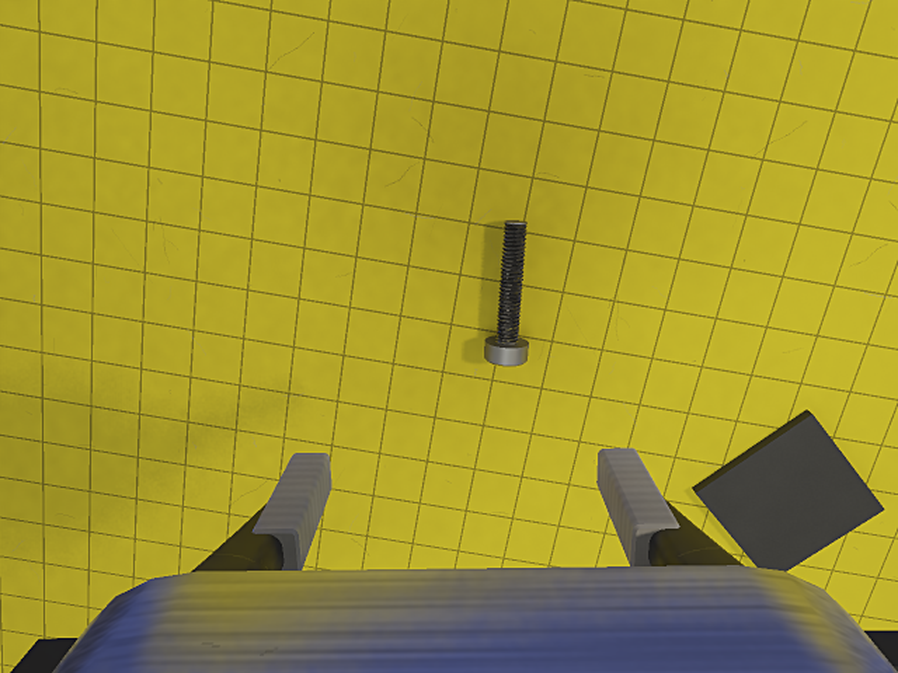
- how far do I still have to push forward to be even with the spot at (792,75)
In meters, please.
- 0.112 meters
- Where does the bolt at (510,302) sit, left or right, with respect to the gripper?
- right
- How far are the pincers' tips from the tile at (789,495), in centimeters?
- 17.6 centimeters
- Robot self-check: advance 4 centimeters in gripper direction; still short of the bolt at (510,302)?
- yes
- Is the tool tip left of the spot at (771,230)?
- yes
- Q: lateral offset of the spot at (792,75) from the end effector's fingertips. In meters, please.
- 0.104 meters right
